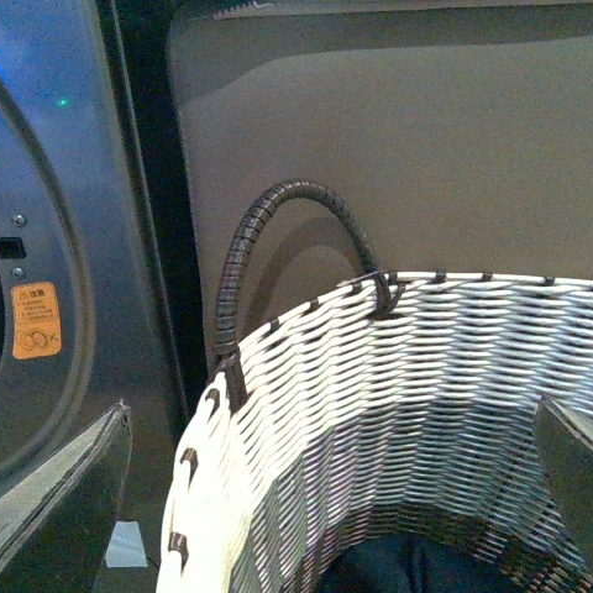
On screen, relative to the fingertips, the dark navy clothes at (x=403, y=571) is lower.
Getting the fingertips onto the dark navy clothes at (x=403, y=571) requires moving 10.9 cm to the right, 38.7 cm down and 20.1 cm forward.
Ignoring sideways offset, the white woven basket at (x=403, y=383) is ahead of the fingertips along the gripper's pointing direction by 23.1 cm.
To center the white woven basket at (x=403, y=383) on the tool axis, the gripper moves 8.9 cm to the right and 18.2 cm down.
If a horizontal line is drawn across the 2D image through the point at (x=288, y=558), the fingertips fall above it.
